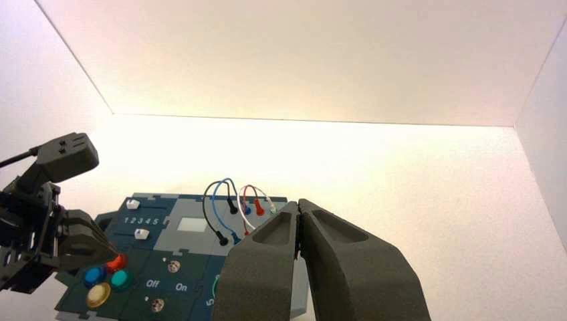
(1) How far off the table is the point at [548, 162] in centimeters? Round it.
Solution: 4
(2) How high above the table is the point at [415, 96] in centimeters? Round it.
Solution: 7
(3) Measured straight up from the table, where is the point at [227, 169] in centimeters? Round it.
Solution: 0
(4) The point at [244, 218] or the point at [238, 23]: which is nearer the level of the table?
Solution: point at [244, 218]
